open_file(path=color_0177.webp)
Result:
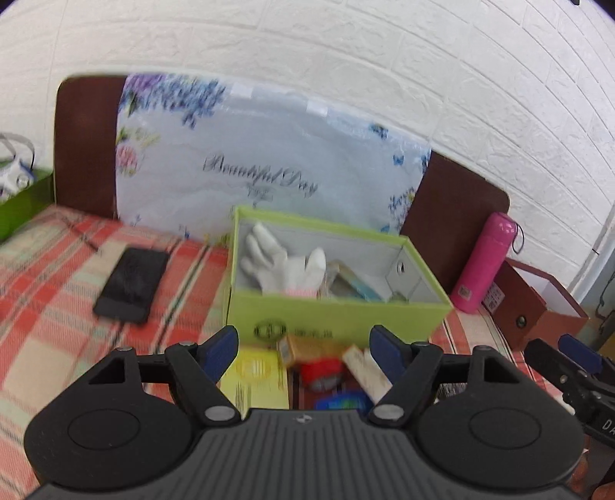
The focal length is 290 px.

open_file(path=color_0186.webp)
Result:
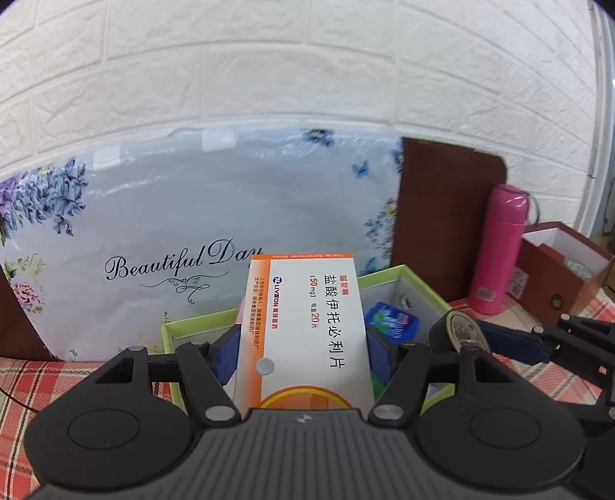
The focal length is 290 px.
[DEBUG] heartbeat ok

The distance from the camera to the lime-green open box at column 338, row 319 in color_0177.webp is thirty centimetres.
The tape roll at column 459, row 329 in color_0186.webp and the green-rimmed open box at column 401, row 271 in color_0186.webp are twenty centimetres apart.
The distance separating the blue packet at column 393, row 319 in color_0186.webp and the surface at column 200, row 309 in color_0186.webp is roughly twenty-one centimetres.
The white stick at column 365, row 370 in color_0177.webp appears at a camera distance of twenty-four centimetres.
